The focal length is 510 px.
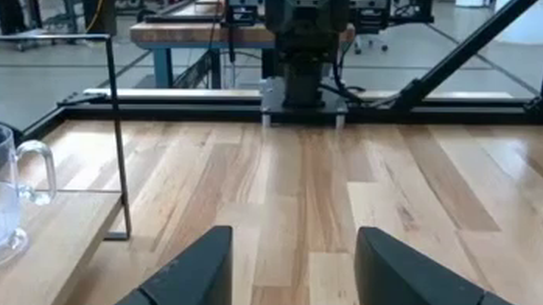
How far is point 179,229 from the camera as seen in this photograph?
47.4cm

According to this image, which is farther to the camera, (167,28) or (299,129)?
(167,28)

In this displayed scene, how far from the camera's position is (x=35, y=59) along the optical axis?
499.5cm

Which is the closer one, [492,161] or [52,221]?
[52,221]

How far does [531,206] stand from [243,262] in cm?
30.8

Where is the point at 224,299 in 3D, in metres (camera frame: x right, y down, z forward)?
(-0.009, 0.027, 0.092)

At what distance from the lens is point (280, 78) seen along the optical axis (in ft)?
2.84

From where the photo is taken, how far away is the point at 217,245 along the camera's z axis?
0.308 ft

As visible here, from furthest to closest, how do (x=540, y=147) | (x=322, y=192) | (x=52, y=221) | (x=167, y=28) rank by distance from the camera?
(x=167, y=28) > (x=540, y=147) > (x=322, y=192) > (x=52, y=221)

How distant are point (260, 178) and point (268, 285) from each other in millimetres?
204

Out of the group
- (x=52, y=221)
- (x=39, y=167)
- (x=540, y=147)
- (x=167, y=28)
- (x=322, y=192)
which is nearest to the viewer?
(x=52, y=221)

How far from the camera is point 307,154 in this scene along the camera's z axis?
2.139ft

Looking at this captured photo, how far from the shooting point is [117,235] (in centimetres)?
45.8

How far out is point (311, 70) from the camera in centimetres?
75.1

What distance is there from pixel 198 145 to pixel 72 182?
0.18 meters

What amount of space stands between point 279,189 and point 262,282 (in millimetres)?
173

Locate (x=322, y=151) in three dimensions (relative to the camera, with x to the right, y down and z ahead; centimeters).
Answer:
(6.7, -0.1, 66.4)

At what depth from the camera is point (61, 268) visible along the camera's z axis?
1.093ft

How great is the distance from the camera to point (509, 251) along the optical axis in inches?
17.36

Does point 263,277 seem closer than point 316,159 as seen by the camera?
Yes

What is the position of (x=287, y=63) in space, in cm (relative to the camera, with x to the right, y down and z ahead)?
(2.3, -13.2, 75.2)

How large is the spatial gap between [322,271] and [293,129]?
35.7cm

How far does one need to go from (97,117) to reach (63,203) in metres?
0.39
